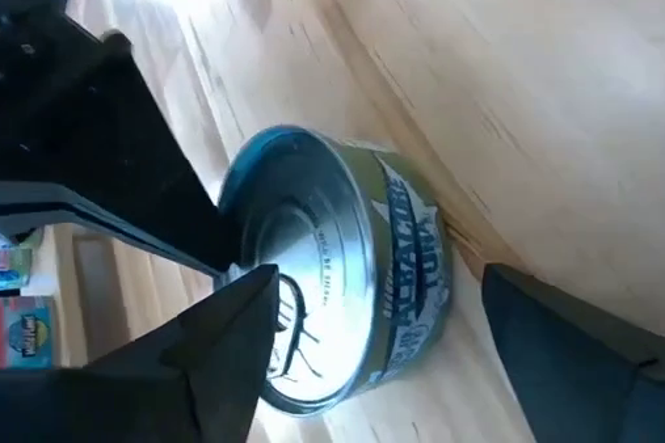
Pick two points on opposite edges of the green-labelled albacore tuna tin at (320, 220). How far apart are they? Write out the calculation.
Real size ≈ 7.8 cm
Endpoints: (287, 126), (378, 383)
Size in the image = √((378 − 287)² + (383 − 126)²) = 273 px
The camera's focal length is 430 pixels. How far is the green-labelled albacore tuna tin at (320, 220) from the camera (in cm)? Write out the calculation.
Distance from the camera = focal length × real size / size in the image = 430 × 7.8 / 273 = 12.3 cm
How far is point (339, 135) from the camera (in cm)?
15.6
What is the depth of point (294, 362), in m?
0.13
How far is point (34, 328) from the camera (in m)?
0.30
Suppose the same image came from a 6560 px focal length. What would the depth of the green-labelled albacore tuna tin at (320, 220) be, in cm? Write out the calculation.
Distance from the camera = focal length × real size / size in the image = 6560 × 7.8 / 273 = 187.4 cm
